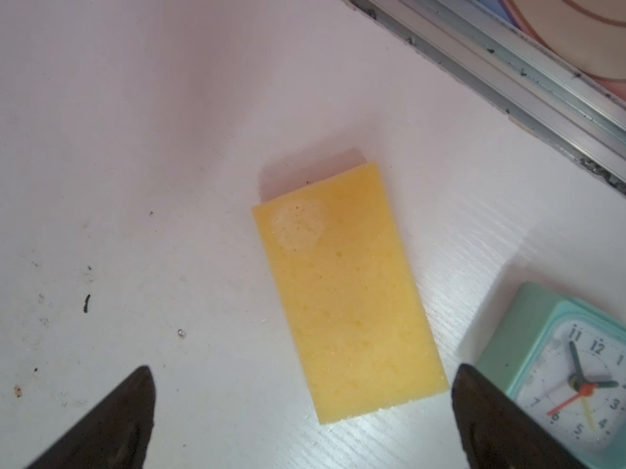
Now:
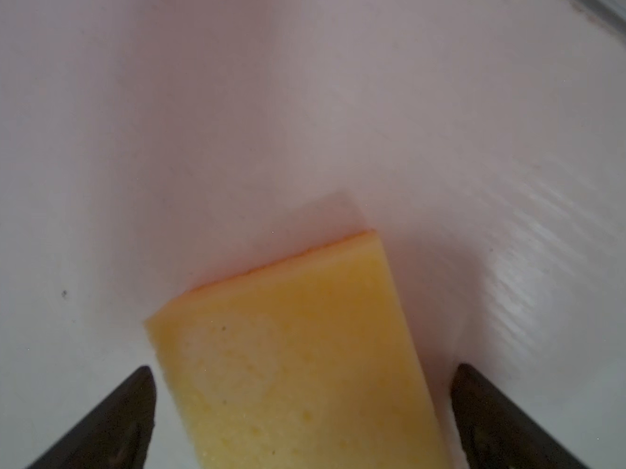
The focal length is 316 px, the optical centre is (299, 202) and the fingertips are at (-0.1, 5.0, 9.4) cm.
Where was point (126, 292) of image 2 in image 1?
[192, 208]
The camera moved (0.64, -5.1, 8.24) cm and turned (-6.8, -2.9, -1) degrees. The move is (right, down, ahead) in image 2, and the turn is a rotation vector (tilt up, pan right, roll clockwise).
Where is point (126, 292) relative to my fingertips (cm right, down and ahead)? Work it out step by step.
Match in image 1: (192, 208)
Lens distortion: small
With the camera's turn undone = (192, 208) rotated by (6.8, 2.9, 1) degrees = (209, 169)
Disparity in y = 169 - 292 = -123 px
Pixels from centre = 169 - 202 = -33 px
Depth = (focal length * move down - pixels from centre * move ahead) / disparity = (316 * (-5.1) - (-33) * 8.24) / (-123) = (-1611.6 - (-271.92)) / (-123) = -1339.68 / (-123) = 10.9 cm
Right of the camera: about -5.9 cm
Down from the camera: about 2.9 cm
Offset = (right, down, depth) - fingertips = (-5.9, 2.9, 10.9) - (-0.1, 5.0, 9.4) = (-5.8, -2.1, 1.5) cm
Would the fingertips close on that exact spot? no
